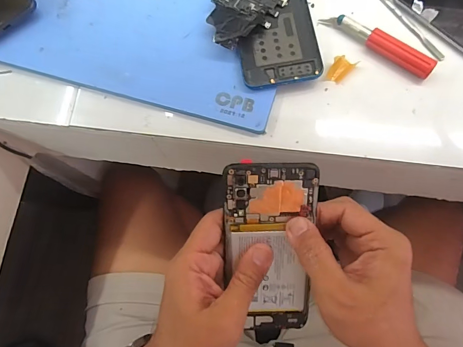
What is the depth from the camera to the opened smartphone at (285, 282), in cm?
28.9
